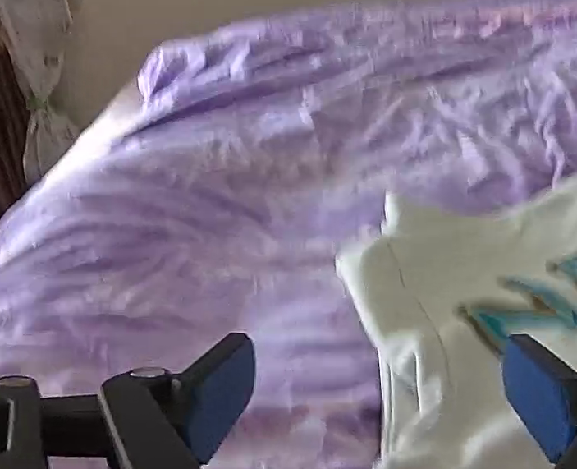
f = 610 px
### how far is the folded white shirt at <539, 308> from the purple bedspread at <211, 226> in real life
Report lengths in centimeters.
33.1 centimeters

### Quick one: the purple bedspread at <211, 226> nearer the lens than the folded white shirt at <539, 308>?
no

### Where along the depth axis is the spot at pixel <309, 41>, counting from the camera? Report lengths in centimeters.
That's 108.6 centimeters.

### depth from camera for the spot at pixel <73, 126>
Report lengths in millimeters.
About 2013 millimeters from the camera.

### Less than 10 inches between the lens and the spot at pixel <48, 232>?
no

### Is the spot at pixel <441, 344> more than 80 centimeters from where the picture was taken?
no

